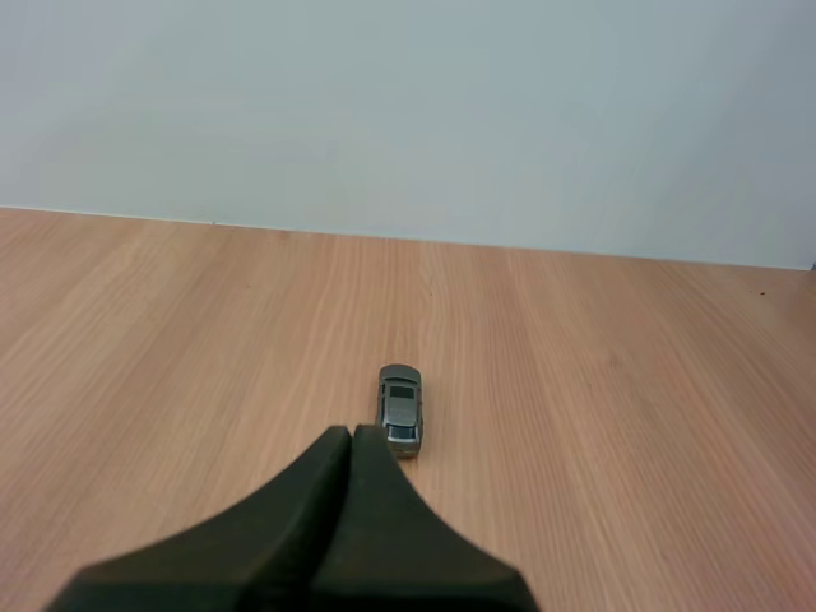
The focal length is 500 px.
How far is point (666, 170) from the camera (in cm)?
45.2
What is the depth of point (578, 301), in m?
0.424
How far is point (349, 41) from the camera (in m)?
0.390
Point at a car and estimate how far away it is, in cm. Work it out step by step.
Location: (400, 381)
Edges: (378, 410), (421, 410)
Span in the image = 421 - 378 = 43 px
Real span: about 2.4 cm
Depth = focal length * real span / span in the image = 500 * 2.4 / 43 = 27.9 cm
